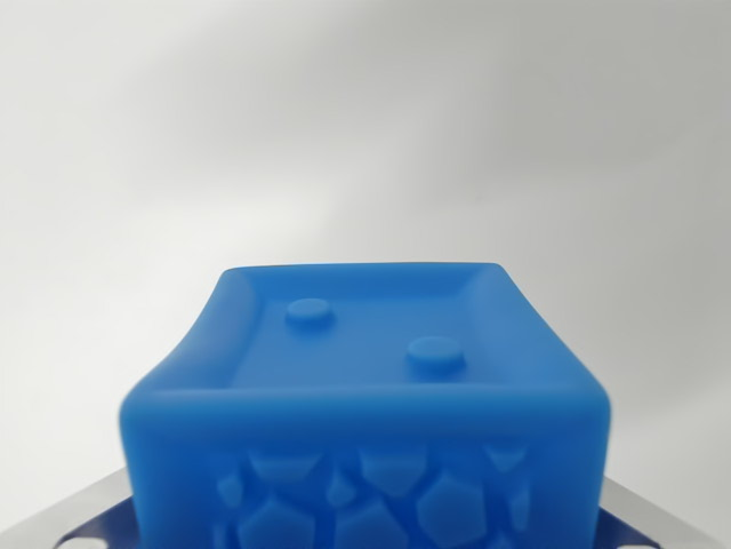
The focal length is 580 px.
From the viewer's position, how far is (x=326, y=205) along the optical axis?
0.729 feet

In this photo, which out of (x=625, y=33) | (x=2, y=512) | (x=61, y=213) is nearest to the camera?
(x=625, y=33)

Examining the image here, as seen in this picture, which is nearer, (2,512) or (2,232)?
(2,232)

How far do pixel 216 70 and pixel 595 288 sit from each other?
0.545 feet

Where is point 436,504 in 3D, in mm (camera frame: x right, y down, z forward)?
(8, 28, 71)

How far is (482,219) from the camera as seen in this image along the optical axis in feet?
0.73

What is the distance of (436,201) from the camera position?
221mm

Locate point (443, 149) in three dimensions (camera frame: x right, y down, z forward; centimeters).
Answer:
(2.6, -4.7, 21.5)

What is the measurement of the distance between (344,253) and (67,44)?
0.405ft

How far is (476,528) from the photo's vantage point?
2.83 inches

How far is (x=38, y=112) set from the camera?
0.21m

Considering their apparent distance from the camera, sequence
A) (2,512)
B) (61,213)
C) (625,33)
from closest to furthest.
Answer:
(625,33) → (61,213) → (2,512)

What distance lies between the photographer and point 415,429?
0.07m

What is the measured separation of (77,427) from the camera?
25.3 cm

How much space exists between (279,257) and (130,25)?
97 millimetres

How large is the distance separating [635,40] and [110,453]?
267mm

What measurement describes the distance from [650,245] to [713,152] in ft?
0.13

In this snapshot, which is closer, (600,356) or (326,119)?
(326,119)

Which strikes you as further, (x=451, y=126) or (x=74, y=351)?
(x=74, y=351)

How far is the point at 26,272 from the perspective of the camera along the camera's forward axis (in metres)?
0.23

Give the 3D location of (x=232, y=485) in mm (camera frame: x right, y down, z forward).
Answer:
(-17, 25, 70)

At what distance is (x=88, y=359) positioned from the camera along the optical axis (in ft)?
0.80

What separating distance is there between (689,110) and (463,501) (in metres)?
0.19
